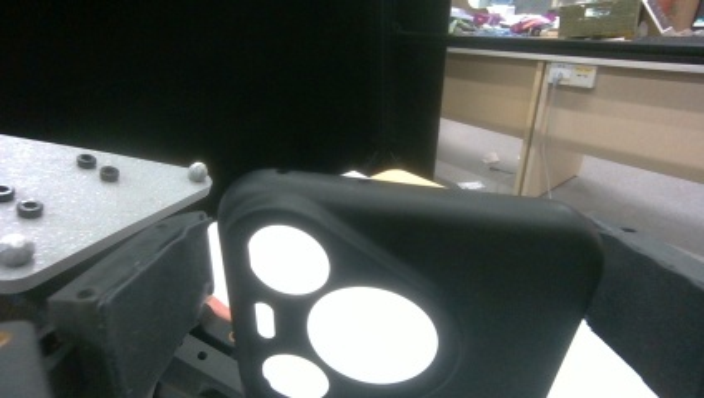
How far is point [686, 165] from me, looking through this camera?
122.6 cm.
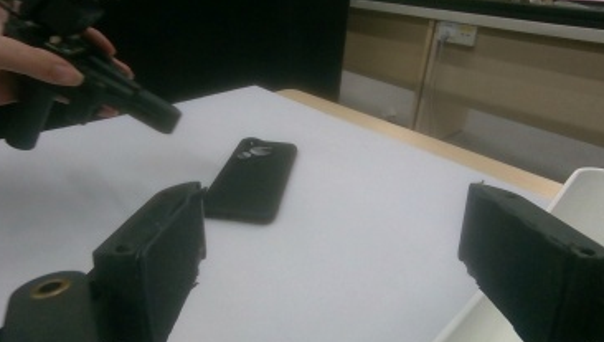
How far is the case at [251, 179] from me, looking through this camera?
39.5 cm.
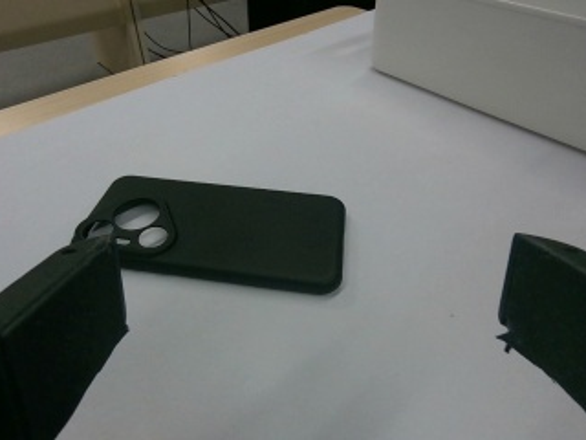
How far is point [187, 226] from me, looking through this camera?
24.6 cm.
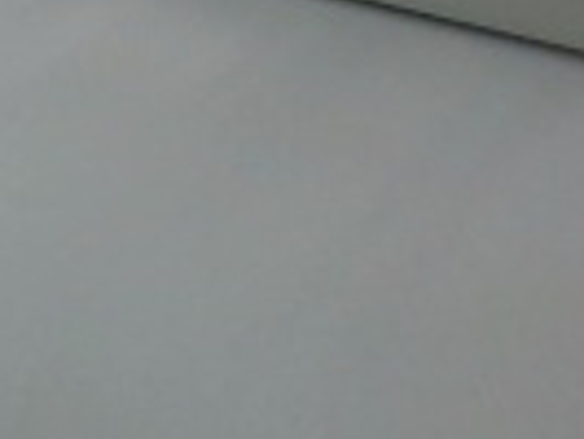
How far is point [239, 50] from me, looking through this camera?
37.2 cm.
